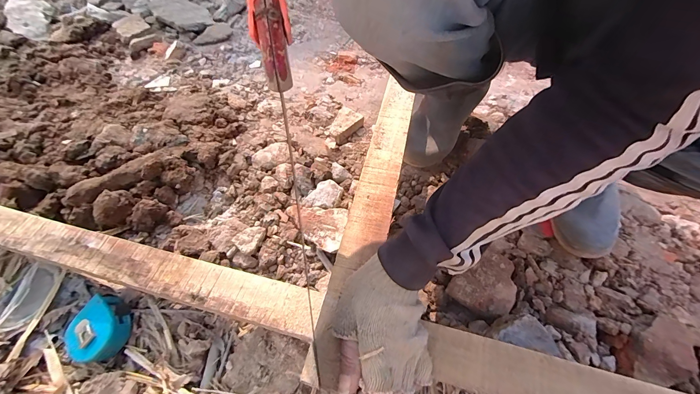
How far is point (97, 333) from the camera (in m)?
0.408
